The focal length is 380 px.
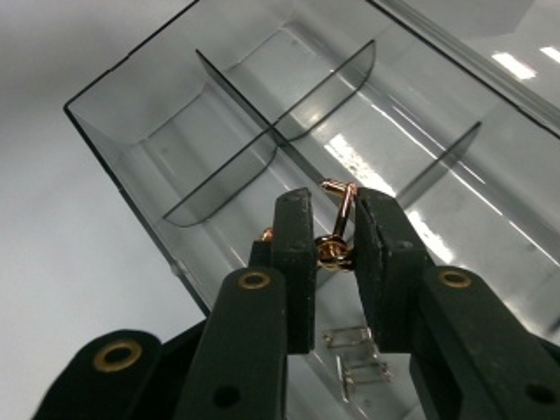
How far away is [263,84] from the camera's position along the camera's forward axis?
19.8 centimetres

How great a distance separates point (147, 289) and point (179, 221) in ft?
0.129

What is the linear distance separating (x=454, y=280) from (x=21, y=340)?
8.00 inches

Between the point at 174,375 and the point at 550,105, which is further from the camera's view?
the point at 550,105

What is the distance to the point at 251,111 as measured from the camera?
17.5cm

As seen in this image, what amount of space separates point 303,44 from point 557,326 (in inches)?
6.78

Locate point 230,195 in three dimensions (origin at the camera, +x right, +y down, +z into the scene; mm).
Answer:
(-23, -7, 181)

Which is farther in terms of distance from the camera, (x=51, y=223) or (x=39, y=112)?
(x=39, y=112)

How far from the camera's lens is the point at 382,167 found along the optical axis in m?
0.168

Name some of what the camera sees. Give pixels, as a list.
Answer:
- clear divided box (142, 165)

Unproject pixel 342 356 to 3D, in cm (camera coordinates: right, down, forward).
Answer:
(2.5, 5.8, 14.9)

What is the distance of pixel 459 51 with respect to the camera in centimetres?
17.8

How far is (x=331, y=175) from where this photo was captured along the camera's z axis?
0.566 feet

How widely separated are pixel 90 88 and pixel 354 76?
11.4cm

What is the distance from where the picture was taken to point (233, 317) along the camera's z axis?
0.062 metres

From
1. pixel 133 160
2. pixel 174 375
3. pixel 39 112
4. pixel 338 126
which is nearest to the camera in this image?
pixel 174 375

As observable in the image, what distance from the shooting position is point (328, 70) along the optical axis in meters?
0.190

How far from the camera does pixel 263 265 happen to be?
85 mm
